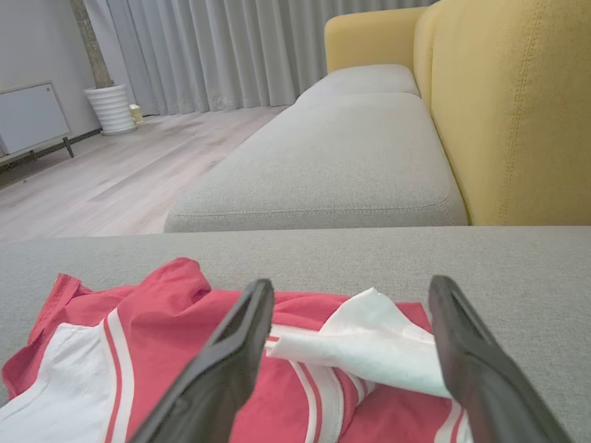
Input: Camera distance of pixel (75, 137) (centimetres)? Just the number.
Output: 343.2
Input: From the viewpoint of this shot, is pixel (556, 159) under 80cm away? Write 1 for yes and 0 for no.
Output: 1
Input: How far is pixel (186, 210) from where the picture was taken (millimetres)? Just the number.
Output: 745
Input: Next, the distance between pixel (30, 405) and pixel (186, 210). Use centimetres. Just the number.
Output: 49.0
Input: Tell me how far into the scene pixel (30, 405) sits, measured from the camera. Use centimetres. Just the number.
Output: 27.8
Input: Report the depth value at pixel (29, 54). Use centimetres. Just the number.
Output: 307.2
